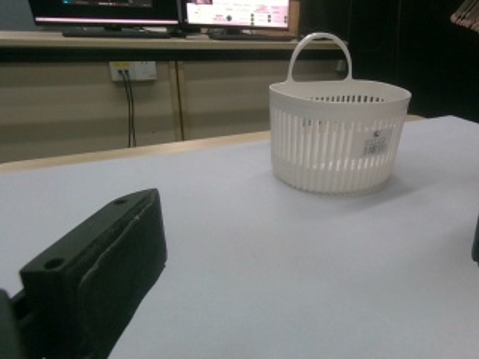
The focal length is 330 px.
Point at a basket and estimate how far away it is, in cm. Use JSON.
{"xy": [337, 118], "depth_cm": 31.1}
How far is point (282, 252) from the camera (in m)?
0.265
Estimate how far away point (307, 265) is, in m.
0.252
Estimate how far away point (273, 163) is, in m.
0.382
